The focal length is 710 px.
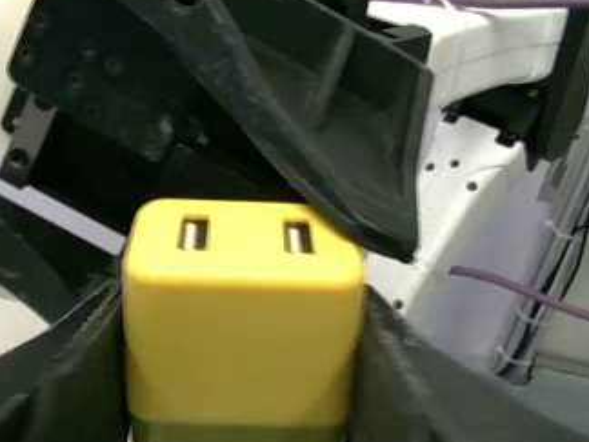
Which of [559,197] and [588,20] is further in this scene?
[559,197]

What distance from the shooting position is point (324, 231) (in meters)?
0.12

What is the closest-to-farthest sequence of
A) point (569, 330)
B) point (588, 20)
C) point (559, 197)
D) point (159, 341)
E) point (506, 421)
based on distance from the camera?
1. point (506, 421)
2. point (159, 341)
3. point (588, 20)
4. point (559, 197)
5. point (569, 330)

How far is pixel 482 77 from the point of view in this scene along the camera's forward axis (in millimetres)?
423

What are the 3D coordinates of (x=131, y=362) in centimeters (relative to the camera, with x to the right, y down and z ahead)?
(-2.7, 2.3, 11.7)

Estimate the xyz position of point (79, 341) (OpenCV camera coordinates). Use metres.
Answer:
(-0.032, 0.018, 0.105)

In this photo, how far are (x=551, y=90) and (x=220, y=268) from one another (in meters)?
0.43

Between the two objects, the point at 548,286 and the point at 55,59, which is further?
the point at 548,286

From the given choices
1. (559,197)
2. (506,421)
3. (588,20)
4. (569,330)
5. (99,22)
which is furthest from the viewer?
(569,330)

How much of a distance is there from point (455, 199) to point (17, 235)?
14.33 inches

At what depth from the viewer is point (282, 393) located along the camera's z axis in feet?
0.40

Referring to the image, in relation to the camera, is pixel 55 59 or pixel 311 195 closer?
pixel 311 195

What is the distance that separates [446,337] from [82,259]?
2.360 ft

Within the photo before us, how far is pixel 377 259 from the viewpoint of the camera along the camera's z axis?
510 mm

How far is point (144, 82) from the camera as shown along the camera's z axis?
0.19 m

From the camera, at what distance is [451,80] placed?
1.290 ft

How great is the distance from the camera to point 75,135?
21.5cm

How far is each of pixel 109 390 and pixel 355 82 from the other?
0.327 ft

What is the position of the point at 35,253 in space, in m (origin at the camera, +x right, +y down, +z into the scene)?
(-0.070, 0.009, 0.190)

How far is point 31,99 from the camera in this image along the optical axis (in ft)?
0.67

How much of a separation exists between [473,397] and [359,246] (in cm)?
4.5

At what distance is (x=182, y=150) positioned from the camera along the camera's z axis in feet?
0.66

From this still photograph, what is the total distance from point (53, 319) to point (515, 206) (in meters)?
0.68
